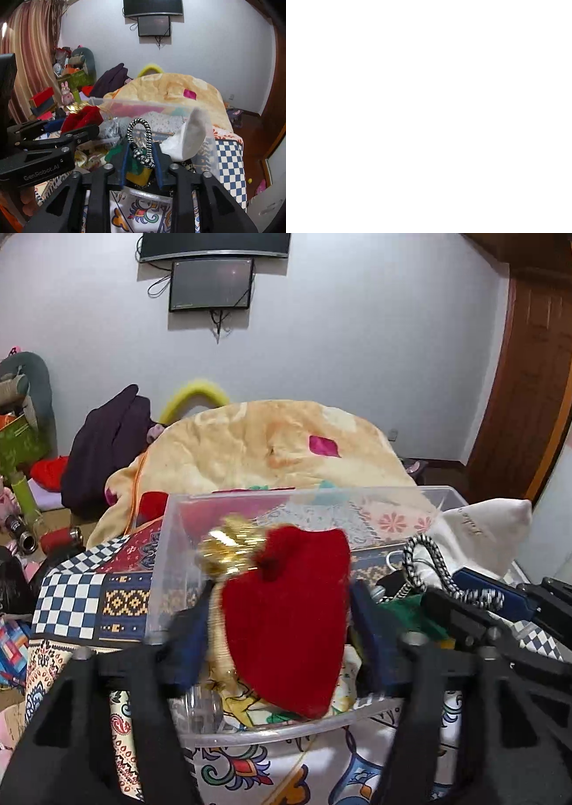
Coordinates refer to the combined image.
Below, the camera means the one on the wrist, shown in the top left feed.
viewer distance to pixel <222, 112> - 51.7cm
distance the white cloth at <189, 141> to the bin at <205, 143> - 14.4cm
the white cloth at <189, 141> distance to camera - 10.1cm
farther target (the bin at <205, 143>, pixel <160, 169>) - The bin at <205, 143>
depth at pixel <76, 33> - 122.7cm
pixel <216, 73> vs pixel <209, 166> nearer - Pixel <209, 166>
pixel <74, 138> distance from lens - 9.8cm
pixel <76, 98> observed depth - 91.7cm
